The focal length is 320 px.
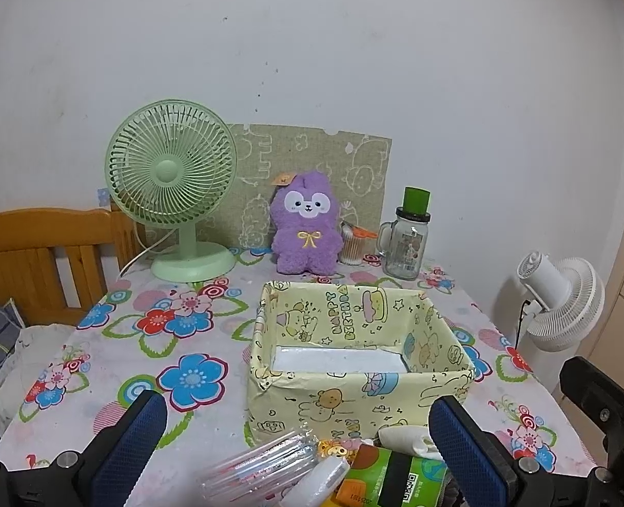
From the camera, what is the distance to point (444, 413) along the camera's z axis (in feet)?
0.30

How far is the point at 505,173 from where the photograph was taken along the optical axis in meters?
0.72

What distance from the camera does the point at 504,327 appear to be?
2.975ft

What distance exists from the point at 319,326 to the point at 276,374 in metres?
0.16

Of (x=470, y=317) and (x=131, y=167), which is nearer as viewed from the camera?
(x=131, y=167)

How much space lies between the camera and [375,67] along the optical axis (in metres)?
0.61

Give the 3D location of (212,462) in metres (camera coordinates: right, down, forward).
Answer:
(-0.089, 0.183, 0.225)

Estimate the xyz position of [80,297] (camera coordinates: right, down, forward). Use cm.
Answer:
(-62.3, 9.4, 68.2)

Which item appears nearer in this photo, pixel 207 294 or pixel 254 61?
pixel 207 294

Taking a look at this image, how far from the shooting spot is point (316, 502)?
6.84 inches

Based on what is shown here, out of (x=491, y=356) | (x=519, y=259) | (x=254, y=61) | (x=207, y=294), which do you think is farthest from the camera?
(x=519, y=259)

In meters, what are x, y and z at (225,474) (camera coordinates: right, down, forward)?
(-0.066, 0.169, 0.193)

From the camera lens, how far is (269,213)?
2.324 feet

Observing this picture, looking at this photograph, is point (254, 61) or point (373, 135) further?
point (373, 135)

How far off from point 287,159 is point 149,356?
0.49 meters

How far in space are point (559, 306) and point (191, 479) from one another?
2.910ft

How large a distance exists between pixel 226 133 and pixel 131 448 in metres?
0.46

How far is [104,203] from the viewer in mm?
633

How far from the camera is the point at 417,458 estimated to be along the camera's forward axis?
187 mm

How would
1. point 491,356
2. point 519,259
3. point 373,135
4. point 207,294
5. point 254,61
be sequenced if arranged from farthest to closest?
point 519,259
point 373,135
point 254,61
point 207,294
point 491,356

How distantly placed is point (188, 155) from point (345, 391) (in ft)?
1.28

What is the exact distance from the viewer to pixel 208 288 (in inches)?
20.71

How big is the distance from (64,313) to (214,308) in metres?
0.60
